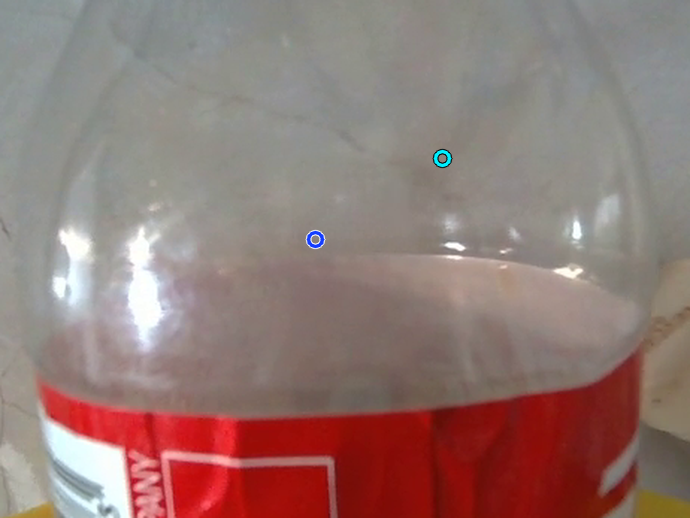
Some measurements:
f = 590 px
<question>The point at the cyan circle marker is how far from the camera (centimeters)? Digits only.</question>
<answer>11.0</answer>
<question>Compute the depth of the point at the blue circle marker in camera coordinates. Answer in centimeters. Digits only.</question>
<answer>10.5</answer>
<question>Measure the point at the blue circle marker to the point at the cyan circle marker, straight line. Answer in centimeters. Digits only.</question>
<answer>2.9</answer>
